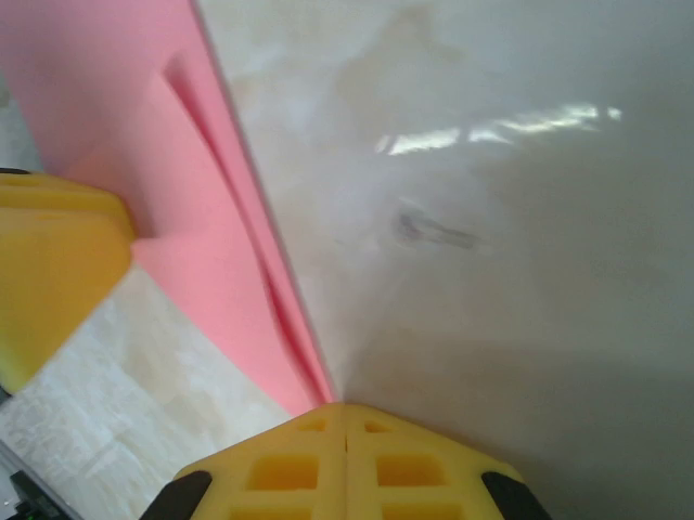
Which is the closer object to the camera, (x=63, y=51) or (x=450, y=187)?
(x=450, y=187)

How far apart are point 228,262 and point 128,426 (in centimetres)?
12.8

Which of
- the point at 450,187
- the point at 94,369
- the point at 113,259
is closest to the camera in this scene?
the point at 450,187

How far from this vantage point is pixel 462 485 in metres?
0.059

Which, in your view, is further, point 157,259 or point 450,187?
point 157,259

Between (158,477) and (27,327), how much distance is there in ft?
0.409

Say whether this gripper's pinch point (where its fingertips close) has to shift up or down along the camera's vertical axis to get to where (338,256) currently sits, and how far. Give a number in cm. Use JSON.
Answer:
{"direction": "up", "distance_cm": 3.7}

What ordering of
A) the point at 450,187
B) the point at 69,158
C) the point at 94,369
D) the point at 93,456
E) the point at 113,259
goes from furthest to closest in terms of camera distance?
the point at 93,456 > the point at 94,369 > the point at 69,158 > the point at 113,259 > the point at 450,187

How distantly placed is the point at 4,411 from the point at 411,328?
0.437 metres

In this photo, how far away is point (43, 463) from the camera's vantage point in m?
0.334

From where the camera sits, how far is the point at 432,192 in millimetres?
64

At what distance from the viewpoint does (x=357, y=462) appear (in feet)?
0.216

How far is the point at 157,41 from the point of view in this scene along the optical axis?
9.0 cm

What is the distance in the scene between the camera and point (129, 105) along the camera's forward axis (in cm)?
10.4

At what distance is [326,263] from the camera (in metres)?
0.081

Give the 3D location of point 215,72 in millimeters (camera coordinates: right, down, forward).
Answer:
(-26, -38, 83)

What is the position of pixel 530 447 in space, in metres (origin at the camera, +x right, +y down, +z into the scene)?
(0.029, 0.029, 0.067)

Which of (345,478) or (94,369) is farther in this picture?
(94,369)

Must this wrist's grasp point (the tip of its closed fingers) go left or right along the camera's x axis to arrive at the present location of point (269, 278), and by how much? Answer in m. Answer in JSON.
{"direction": "left", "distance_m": 0.018}

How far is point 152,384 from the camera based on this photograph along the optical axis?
0.499ft

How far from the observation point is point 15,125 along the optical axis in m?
0.151

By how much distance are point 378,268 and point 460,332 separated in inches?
0.68

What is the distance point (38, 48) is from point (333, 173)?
4.33 inches

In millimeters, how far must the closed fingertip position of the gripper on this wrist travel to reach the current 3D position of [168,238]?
67

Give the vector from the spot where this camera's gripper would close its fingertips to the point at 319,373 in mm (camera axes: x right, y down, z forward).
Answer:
(-7, -12, 0)

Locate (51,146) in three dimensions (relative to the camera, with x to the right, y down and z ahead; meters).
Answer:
(-0.097, -0.039, 0.139)

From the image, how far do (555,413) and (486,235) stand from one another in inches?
1.13
